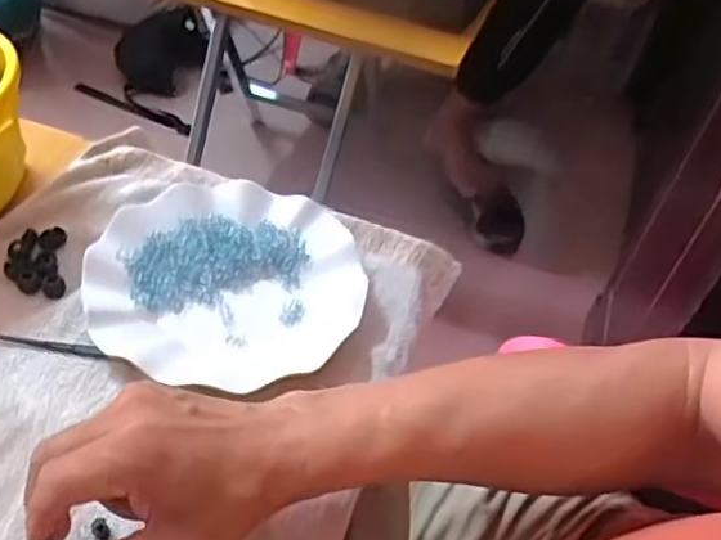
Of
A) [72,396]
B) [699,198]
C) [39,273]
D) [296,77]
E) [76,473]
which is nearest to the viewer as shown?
[76,473]

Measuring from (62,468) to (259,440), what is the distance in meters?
0.089

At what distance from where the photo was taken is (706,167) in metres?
0.963

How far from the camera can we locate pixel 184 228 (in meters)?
0.530

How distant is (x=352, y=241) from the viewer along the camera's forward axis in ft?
1.807

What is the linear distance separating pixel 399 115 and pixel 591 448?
121.2 centimetres

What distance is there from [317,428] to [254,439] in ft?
0.114

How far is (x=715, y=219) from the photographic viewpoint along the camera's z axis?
77.1cm

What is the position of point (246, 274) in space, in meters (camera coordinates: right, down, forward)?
(-0.080, 0.004, 0.520)

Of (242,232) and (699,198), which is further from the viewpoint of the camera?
(699,198)

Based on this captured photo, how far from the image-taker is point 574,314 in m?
1.280

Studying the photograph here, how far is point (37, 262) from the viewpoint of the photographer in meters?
0.498

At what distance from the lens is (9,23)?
5.000 ft

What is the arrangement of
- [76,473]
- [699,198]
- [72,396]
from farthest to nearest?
[699,198]
[72,396]
[76,473]

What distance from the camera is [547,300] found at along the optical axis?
1286mm

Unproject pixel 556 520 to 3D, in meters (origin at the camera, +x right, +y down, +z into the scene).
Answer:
(0.120, 0.156, 0.469)

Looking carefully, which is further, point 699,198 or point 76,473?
point 699,198

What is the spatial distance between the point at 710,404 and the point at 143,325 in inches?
12.85

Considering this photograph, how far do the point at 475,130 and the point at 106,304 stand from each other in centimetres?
134.7

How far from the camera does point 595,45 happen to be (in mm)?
1677

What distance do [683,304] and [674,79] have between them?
109.5cm

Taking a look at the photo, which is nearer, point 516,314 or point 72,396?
point 72,396

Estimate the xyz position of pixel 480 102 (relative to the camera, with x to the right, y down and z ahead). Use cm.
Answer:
(25.2, -35.6, 167.7)
